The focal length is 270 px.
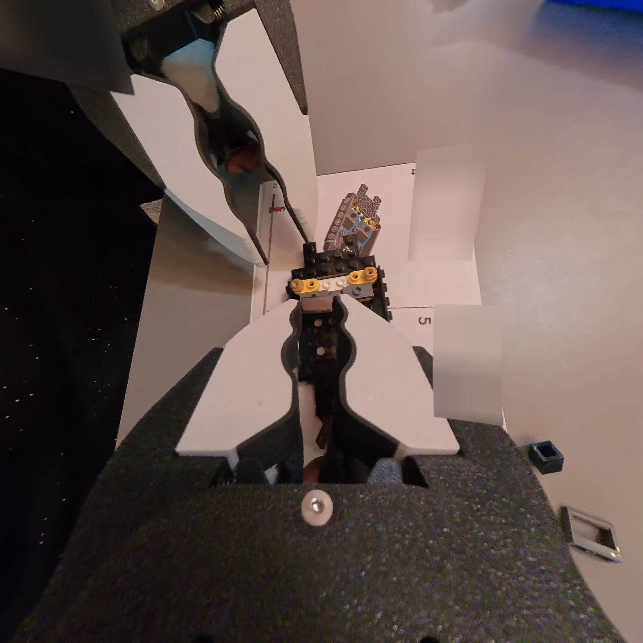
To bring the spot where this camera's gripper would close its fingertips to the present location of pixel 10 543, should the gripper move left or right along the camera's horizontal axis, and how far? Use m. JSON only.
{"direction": "left", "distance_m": 0.168}

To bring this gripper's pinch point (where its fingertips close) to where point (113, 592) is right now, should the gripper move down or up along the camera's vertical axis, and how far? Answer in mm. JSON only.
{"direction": "down", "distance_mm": 50}

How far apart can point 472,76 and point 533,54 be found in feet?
0.128

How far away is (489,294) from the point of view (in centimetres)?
14.1

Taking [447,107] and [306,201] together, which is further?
[447,107]

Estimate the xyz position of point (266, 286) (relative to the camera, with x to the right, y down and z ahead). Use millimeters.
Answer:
(-34, -22, 166)

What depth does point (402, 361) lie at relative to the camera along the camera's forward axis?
88 millimetres

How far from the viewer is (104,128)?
0.114 m

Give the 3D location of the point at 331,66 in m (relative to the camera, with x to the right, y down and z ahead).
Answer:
(0.008, -0.194, 0.205)

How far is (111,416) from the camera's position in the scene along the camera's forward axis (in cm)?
17.2

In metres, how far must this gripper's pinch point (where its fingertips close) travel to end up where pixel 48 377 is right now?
0.167

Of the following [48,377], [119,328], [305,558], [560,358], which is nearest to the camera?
[305,558]

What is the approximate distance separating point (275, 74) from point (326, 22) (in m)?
0.173

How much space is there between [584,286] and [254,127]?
0.176 meters

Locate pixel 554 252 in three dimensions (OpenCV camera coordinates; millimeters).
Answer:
(122, -36, 141)

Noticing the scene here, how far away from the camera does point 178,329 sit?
16.9 cm

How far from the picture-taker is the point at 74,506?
15.9cm

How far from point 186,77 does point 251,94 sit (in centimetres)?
4.2

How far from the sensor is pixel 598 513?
0.364ft

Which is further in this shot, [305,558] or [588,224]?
[588,224]

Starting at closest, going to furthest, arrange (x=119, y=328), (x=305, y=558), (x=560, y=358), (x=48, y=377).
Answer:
(x=305, y=558), (x=560, y=358), (x=48, y=377), (x=119, y=328)

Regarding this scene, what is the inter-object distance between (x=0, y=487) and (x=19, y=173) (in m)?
0.186

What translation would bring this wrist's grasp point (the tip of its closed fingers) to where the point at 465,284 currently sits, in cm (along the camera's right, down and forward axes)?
(7.8, -1.0, 0.1)

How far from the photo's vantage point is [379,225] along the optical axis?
0.535 ft

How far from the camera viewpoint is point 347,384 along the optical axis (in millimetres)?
80

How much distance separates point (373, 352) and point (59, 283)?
0.210 meters

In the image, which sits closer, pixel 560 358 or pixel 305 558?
pixel 305 558
